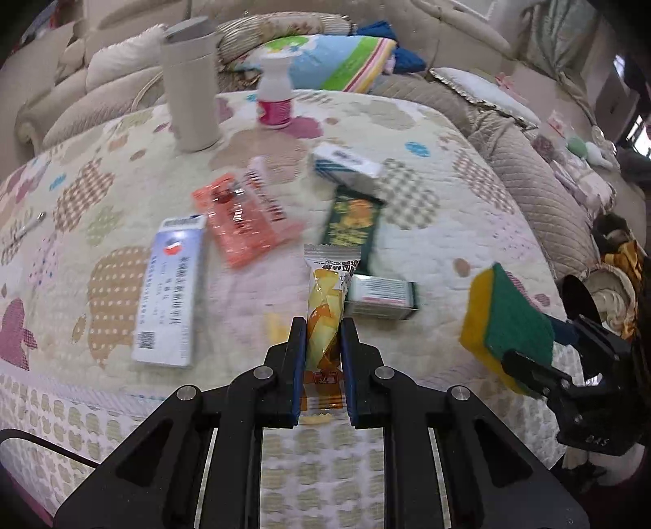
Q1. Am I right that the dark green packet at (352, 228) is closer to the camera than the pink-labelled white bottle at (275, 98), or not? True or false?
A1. True.

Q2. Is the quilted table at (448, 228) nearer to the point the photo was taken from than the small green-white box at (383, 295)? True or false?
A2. False.

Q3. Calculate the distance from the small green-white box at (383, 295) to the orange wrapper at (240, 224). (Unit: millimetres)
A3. Around 126 millimetres.

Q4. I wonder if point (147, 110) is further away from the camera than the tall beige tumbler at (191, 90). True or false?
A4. True.

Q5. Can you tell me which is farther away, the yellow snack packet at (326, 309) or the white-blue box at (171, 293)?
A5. The white-blue box.

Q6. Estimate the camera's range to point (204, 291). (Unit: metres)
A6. Around 0.181 metres.

